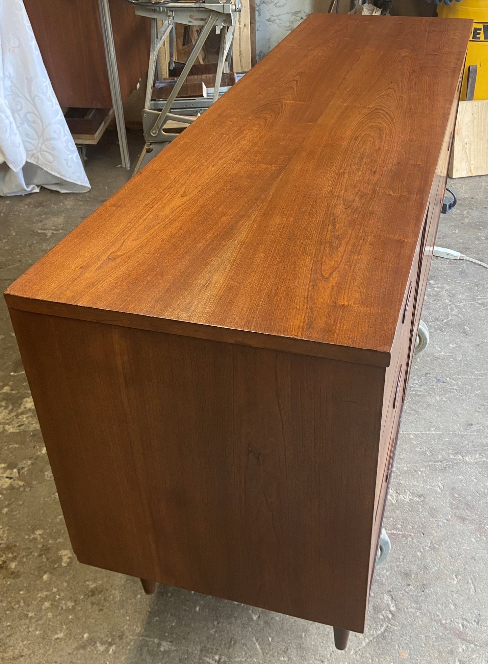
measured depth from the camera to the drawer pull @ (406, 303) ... 1.509 m
